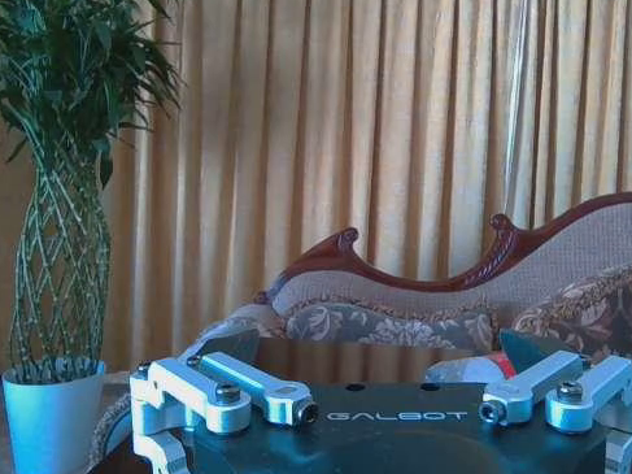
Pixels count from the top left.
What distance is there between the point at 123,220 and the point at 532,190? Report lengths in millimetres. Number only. 1954
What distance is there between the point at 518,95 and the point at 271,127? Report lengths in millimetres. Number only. 1161
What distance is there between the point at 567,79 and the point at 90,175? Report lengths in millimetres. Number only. 2081
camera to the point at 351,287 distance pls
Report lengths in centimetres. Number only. 182.7
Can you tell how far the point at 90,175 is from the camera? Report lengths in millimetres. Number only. 1892
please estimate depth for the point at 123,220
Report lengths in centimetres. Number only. 254.1
